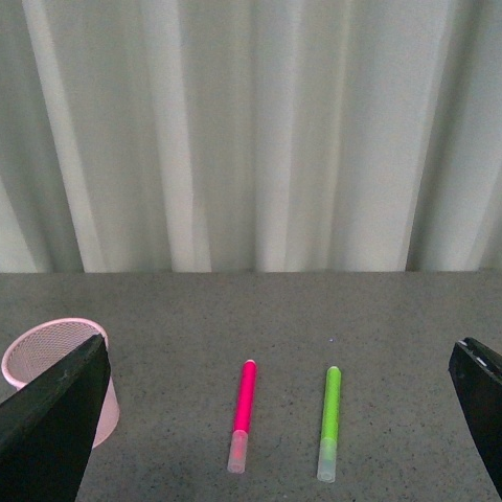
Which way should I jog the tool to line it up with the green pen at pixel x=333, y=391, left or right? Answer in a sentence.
The green pen at pixel x=333, y=391 lies to the gripper's right.

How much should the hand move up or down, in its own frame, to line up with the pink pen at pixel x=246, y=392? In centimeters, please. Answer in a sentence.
The up/down move of the end effector in its own frame that lines it up with the pink pen at pixel x=246, y=392 is 27.4 cm down.

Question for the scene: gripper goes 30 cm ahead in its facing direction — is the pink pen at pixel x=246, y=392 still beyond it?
No.

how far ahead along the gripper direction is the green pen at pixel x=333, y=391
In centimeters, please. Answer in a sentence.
The axial distance from the jaws to the green pen at pixel x=333, y=391 is 23.3 cm.

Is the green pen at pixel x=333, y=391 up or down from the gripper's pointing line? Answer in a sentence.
In the gripper frame, the vertical direction toward the green pen at pixel x=333, y=391 is down.

